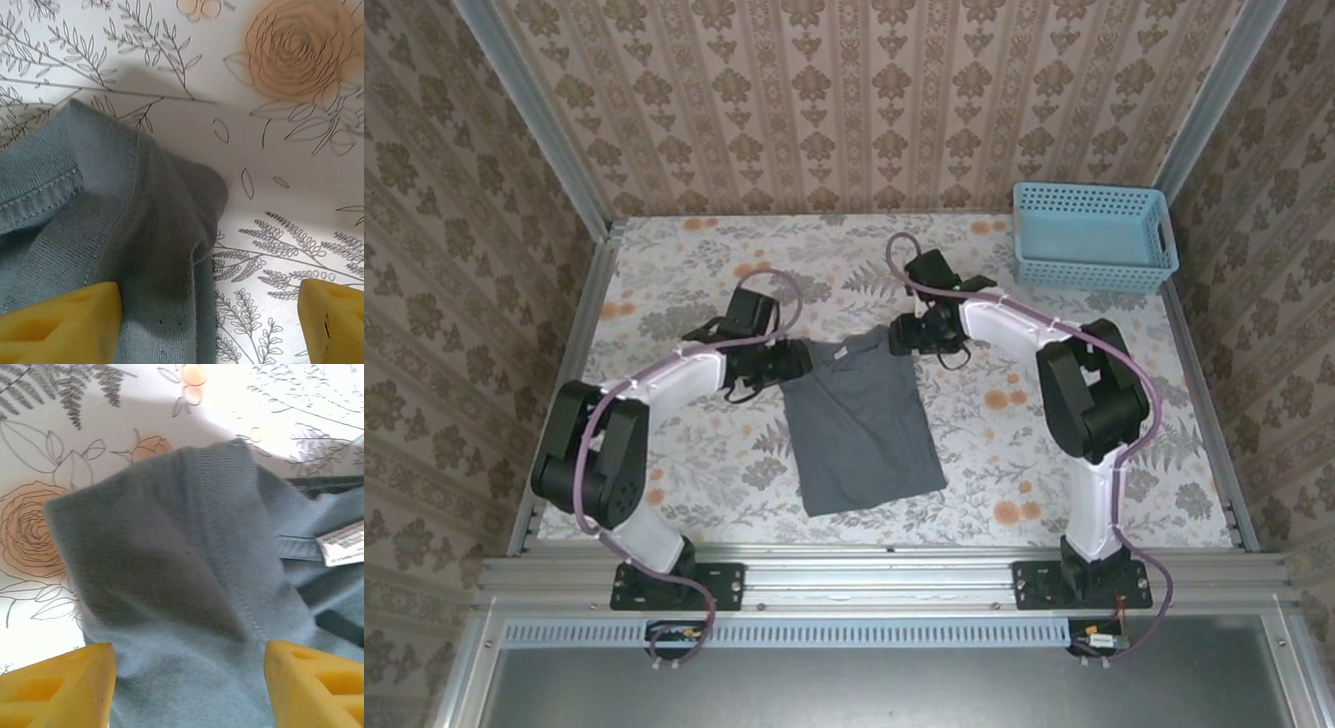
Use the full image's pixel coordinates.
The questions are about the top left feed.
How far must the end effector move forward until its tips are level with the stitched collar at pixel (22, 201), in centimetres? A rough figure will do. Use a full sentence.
To be level with the stitched collar at pixel (22, 201), the gripper must still advance 4 centimetres.
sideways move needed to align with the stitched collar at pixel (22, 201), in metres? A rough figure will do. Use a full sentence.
The lateral offset of the stitched collar at pixel (22, 201) from the gripper fingertips is 0.08 metres left.
